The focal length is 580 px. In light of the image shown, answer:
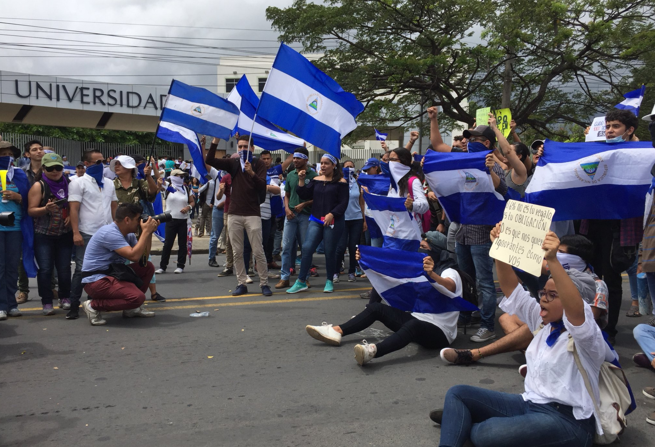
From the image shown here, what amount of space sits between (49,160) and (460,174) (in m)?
4.69

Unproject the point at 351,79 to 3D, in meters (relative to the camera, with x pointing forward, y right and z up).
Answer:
(17.50, 0.73, 4.36)

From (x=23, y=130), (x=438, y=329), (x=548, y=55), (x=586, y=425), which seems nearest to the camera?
(x=586, y=425)

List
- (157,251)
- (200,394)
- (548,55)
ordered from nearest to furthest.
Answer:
(200,394) < (157,251) < (548,55)

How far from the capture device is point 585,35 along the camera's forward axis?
1723 cm

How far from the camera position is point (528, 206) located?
323 cm

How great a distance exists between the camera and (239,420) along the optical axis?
3920mm

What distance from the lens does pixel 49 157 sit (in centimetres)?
676

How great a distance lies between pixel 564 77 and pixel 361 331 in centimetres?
1660

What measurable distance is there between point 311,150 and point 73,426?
103ft

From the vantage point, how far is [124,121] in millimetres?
35906

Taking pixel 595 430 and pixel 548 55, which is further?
pixel 548 55

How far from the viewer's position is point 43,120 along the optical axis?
1324 inches

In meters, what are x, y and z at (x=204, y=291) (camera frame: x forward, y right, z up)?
(8.26, -1.77, -0.98)

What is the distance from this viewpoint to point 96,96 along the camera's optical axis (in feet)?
107

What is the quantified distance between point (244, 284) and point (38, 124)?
31109 millimetres

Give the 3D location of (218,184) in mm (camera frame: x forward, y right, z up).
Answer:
(10844, -2052, 728)

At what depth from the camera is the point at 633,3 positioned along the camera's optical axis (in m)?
16.9

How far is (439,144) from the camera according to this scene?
6578mm

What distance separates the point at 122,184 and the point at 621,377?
6.75 m

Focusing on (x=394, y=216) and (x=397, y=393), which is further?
(x=394, y=216)

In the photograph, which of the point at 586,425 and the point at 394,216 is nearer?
the point at 586,425

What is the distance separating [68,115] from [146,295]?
99.2ft
